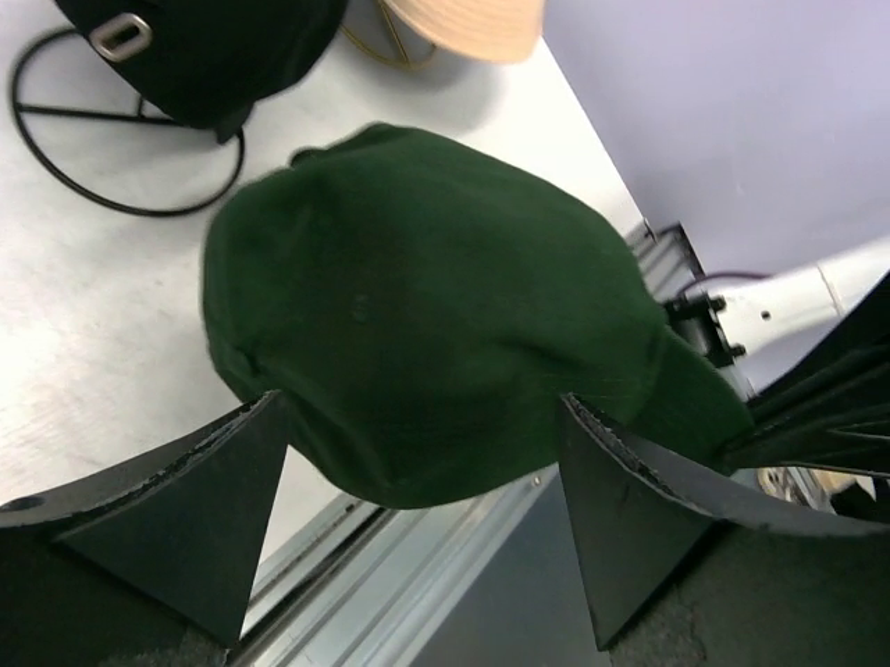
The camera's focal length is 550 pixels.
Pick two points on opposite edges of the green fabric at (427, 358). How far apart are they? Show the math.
True size ≈ 13.5 cm
Opposite edges: (301, 451), (610, 225)
Apparent size = √((610 - 301)² + (451 - 225)²) = 383 px
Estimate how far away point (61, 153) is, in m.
0.340
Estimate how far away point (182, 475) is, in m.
0.089
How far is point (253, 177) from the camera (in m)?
0.418
